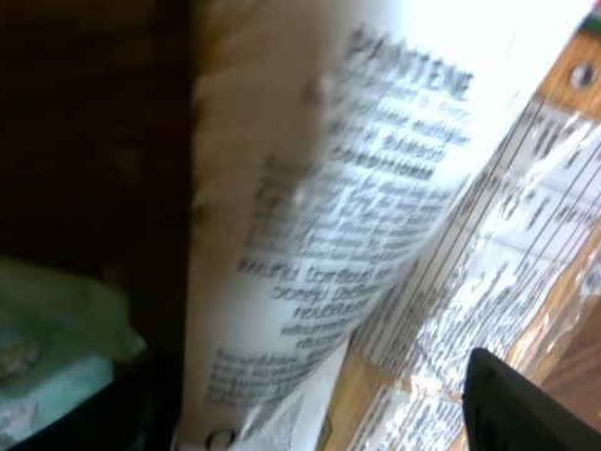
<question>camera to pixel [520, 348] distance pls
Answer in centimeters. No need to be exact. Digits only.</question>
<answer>12</answer>
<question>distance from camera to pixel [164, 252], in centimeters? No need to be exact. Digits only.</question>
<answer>11</answer>
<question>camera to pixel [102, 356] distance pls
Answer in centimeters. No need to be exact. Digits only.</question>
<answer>11</answer>
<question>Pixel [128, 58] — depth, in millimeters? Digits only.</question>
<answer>87</answer>
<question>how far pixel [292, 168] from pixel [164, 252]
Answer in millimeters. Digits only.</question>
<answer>56</answer>
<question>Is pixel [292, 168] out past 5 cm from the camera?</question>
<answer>yes</answer>
